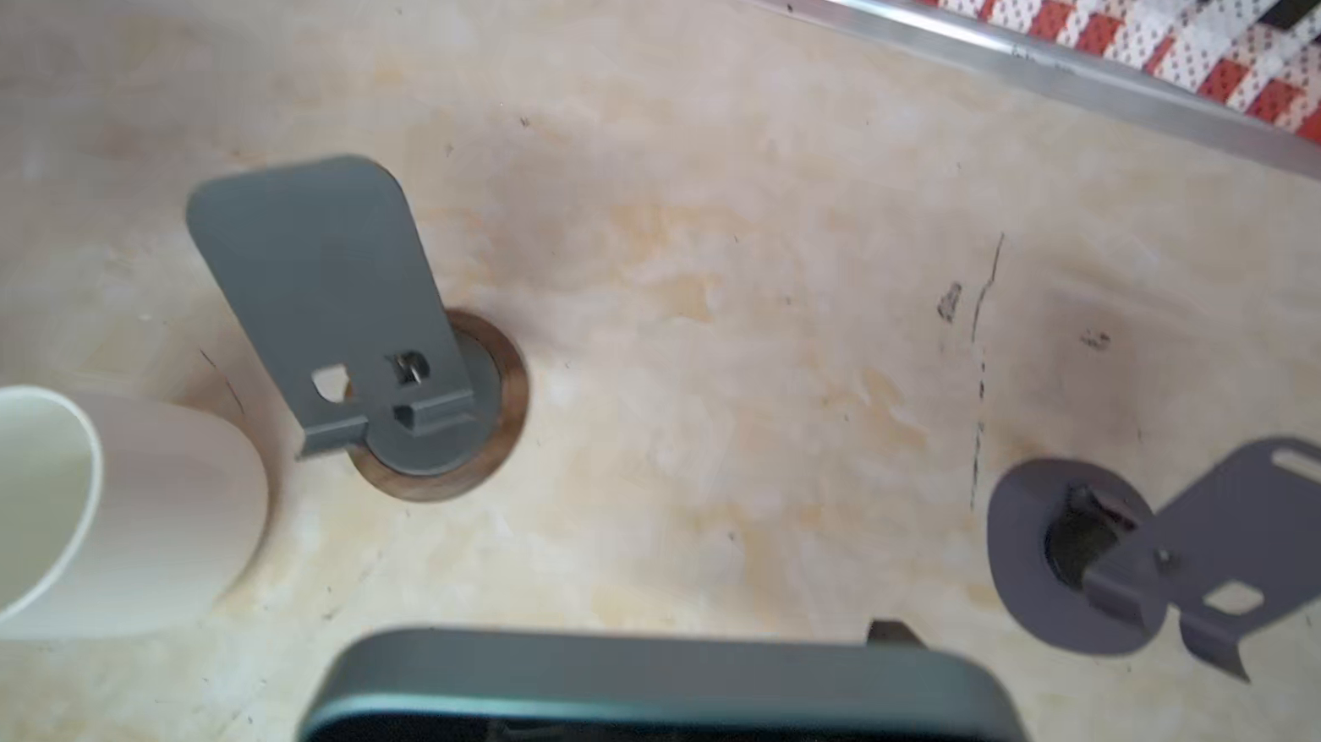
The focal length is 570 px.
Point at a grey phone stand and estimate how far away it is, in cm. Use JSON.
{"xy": [324, 295], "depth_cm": 20.4}
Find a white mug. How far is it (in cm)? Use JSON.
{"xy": [9, 505], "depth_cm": 22.8}
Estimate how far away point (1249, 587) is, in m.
0.20
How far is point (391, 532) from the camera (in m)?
0.28
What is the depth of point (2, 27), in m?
0.37
